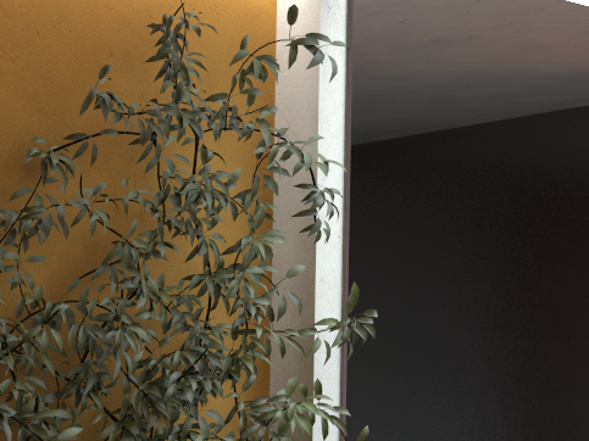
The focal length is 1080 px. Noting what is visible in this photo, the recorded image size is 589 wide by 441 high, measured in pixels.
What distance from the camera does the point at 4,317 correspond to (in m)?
3.23

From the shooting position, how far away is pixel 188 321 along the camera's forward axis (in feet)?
11.9

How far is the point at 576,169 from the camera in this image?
680 centimetres

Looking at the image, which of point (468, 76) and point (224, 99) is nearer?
point (224, 99)

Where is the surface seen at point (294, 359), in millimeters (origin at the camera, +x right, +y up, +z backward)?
(0, -482, -3713)

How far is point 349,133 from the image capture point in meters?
3.76

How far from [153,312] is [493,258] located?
4.14m

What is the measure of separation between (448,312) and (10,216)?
492 cm

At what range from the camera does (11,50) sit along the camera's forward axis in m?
3.30

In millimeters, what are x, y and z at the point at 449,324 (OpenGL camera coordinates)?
(1076, -728, -7561)

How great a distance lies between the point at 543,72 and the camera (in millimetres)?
5849

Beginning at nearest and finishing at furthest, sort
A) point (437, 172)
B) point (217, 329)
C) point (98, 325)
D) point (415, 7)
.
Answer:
point (98, 325), point (217, 329), point (415, 7), point (437, 172)

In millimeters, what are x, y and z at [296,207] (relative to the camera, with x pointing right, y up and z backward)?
(7, 43, -3756)

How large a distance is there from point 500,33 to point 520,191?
2.27 m

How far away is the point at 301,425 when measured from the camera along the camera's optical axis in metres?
3.37

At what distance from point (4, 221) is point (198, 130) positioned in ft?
2.08

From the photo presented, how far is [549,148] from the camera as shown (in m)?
6.98

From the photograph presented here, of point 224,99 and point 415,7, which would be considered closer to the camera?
point 224,99

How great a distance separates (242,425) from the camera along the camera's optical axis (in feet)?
11.1

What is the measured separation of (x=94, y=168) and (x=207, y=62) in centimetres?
58

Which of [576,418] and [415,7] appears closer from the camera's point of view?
[415,7]

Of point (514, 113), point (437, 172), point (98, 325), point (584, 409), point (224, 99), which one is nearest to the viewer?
point (98, 325)

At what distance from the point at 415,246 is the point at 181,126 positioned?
4.82 m
